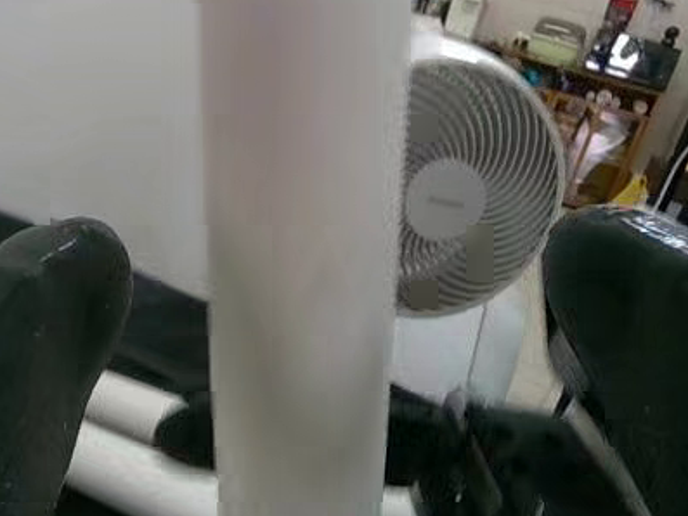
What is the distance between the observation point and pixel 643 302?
8.4 cm

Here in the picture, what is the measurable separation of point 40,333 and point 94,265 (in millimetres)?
20

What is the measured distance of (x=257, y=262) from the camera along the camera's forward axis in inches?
3.91

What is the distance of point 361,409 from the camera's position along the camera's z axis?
11.0 centimetres

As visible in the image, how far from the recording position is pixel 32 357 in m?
0.067

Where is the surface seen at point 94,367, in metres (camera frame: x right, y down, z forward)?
(-0.031, 0.014, 0.087)

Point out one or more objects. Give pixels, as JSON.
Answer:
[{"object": "held leg", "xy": [307, 165]}]

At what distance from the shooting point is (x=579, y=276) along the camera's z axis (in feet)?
0.313

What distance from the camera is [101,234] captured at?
9.2 centimetres

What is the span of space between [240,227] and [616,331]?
5.0cm

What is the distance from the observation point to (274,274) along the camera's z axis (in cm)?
9.9

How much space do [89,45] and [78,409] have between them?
0.801 meters

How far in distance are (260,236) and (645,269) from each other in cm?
4.9

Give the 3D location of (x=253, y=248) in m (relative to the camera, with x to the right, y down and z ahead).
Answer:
(-0.013, -0.001, 0.099)

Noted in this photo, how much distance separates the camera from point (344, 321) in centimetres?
10.2
